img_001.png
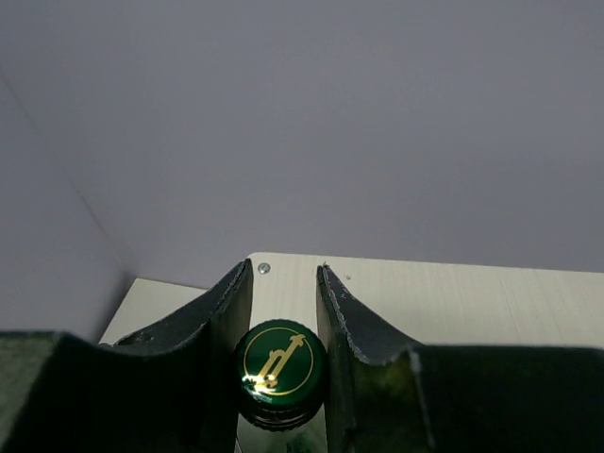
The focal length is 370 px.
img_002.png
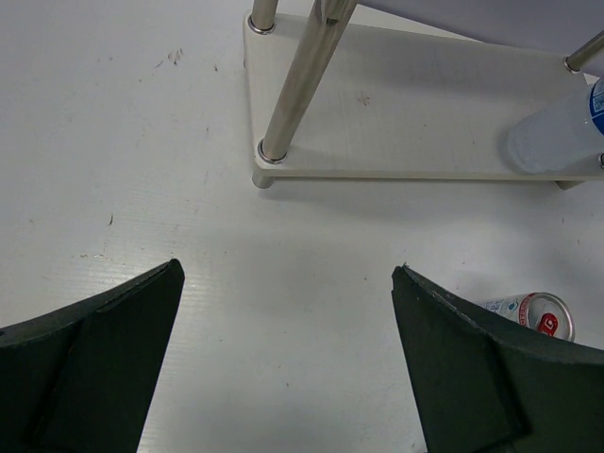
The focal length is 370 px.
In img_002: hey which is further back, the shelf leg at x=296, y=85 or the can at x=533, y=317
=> can
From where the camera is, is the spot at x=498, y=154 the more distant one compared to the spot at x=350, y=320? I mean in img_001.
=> yes
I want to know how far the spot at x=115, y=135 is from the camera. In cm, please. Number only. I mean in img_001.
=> 48.4
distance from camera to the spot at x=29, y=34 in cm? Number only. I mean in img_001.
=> 39.6
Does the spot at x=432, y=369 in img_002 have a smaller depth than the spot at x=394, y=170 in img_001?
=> yes
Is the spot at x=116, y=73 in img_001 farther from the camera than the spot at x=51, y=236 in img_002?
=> yes
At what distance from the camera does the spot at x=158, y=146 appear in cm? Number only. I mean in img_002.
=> 40.2
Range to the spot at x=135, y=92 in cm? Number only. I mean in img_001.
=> 42.7
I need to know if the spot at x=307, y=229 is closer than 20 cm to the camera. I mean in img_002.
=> no
